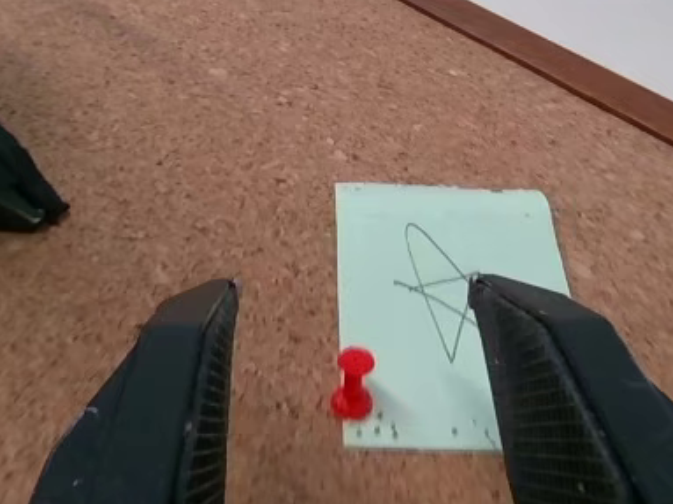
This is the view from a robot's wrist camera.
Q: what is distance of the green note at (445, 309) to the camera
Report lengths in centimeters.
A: 15.2 cm.
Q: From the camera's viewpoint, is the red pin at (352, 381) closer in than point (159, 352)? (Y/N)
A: N.
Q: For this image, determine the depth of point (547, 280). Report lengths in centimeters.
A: 16.0 cm.
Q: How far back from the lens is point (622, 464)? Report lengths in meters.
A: 0.065 m.
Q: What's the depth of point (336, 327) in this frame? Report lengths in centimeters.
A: 14.7 cm.
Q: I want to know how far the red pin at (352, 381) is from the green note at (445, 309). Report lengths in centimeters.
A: 3.3 cm.
